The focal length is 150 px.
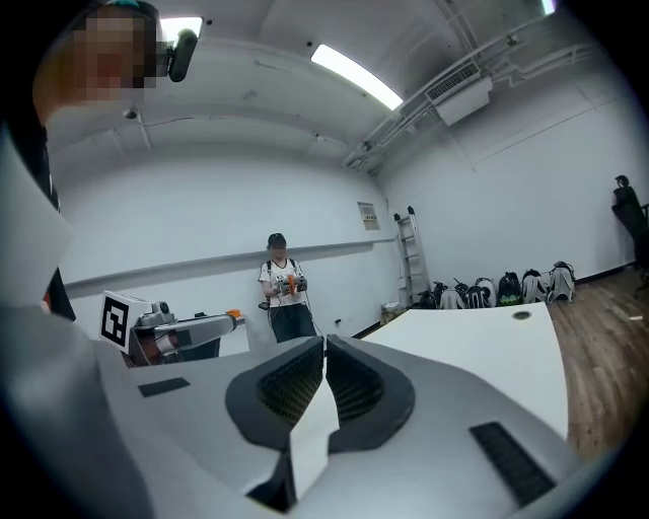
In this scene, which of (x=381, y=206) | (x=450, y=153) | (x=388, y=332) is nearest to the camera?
(x=388, y=332)

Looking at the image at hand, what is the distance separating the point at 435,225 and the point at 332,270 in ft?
6.318

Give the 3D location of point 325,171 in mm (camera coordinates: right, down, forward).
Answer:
(-4, -1457, 2341)

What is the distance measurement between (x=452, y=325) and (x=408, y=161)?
121.23 inches

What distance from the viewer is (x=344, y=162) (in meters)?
2.525

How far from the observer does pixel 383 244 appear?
2.800 m

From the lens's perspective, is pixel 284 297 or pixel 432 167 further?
pixel 432 167

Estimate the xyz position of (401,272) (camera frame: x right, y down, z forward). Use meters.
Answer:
(1.501, 0.254, 2.843)

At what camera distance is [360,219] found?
2.507 meters

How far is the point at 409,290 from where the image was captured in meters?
2.704

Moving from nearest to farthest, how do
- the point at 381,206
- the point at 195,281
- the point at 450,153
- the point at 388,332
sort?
the point at 388,332, the point at 195,281, the point at 450,153, the point at 381,206

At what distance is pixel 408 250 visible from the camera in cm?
273.3

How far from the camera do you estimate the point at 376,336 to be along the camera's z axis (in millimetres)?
565

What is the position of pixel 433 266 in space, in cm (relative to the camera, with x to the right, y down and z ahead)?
(190.0, 11.8, 236.1)

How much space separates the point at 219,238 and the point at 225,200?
18.38 inches

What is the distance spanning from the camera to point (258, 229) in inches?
64.97

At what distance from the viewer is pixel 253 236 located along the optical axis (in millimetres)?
1611

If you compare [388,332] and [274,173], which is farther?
[274,173]

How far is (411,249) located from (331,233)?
1.655m

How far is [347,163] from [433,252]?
89.16 inches

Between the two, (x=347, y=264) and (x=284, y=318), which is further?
(x=347, y=264)

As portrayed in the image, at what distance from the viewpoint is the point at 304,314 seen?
4.739 ft

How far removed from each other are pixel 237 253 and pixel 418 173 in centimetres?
311.4
